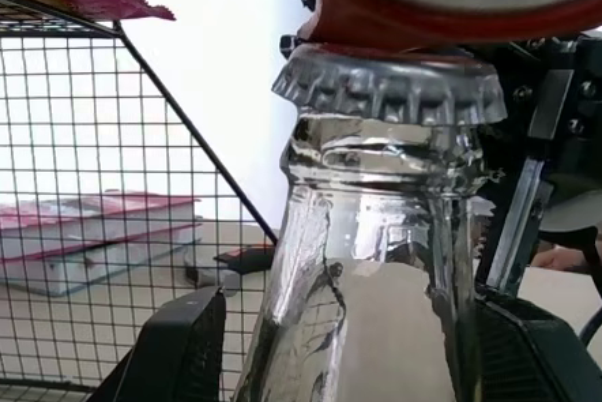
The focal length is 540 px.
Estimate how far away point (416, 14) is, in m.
0.063
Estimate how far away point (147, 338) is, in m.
0.077
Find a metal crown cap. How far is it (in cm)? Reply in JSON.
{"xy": [406, 89], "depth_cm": 6.8}
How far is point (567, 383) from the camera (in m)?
0.066
